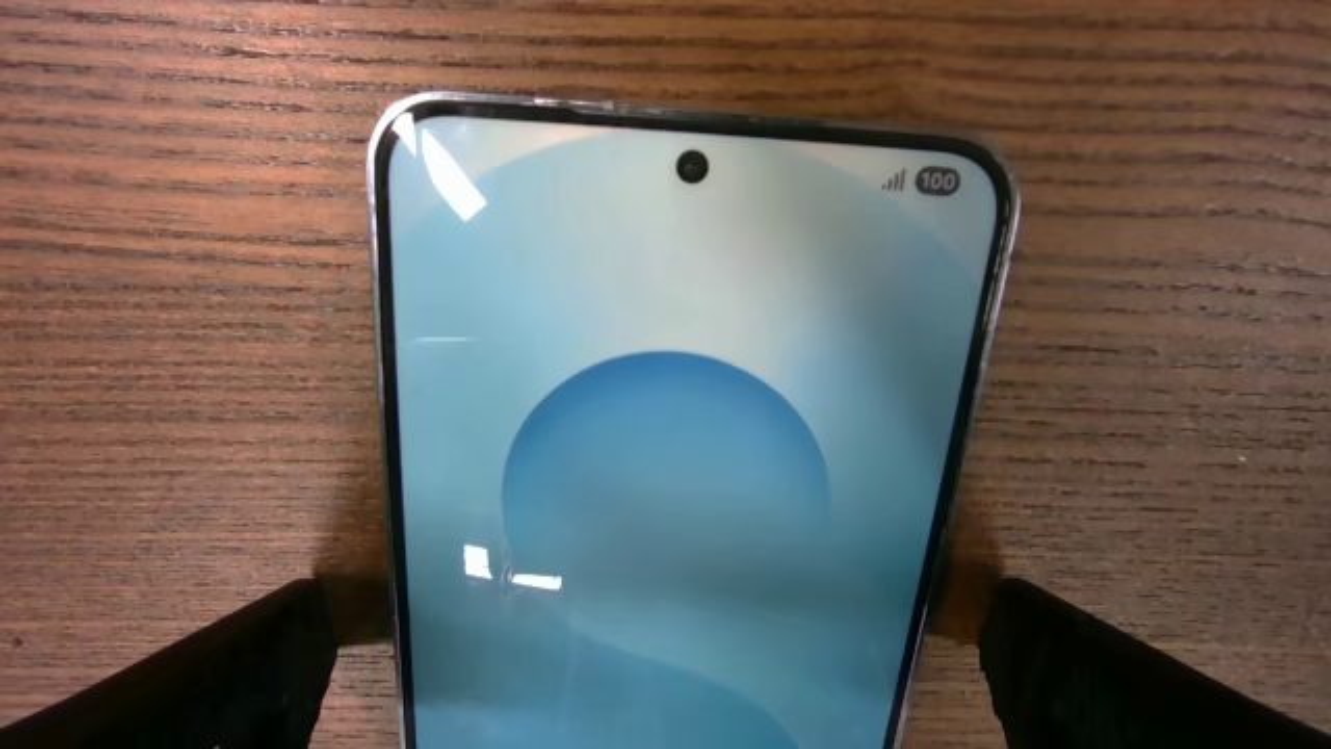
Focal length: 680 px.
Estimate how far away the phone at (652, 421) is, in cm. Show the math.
True size ≈ 7.5 cm
Opposite edges: (383, 421), (970, 421)
Size in the image = 970 - 383 = 587 px
Depth = focal length · true size / size in the image = 680 · 7.5 / 587 = 8.7 cm
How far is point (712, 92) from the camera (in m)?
0.08
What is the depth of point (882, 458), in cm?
8.8
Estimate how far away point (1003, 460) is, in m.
0.09
